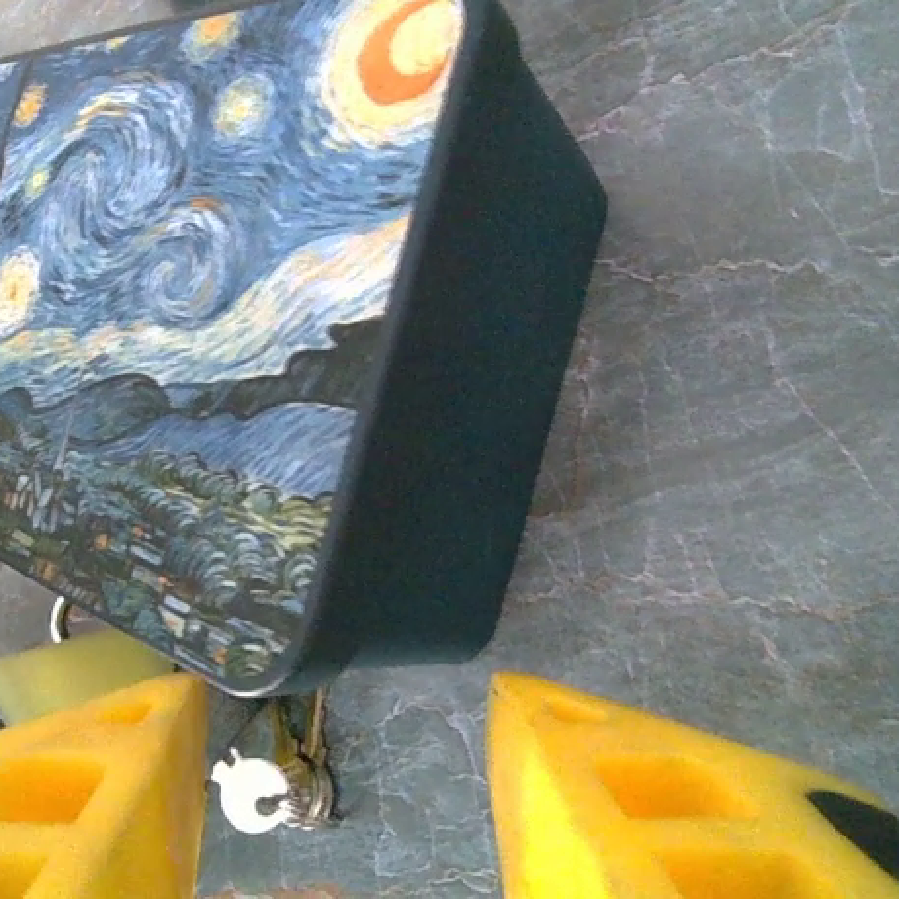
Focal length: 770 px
Q1. How far the fingers are from the key at 256,806? A rough figure will do.
A1. about 12 cm

